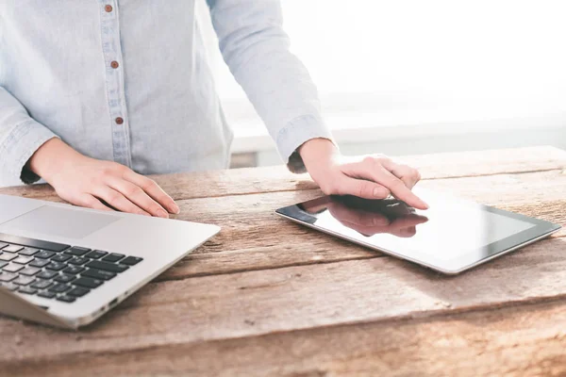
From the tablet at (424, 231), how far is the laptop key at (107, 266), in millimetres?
It's about 314 millimetres.
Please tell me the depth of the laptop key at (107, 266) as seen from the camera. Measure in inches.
Close to 32.2 inches.
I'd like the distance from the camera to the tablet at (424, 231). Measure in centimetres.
The tablet at (424, 231) sits about 91.3 centimetres away.
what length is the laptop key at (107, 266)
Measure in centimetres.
It's 3.6 centimetres long.
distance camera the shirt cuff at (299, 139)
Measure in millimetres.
1141 millimetres.
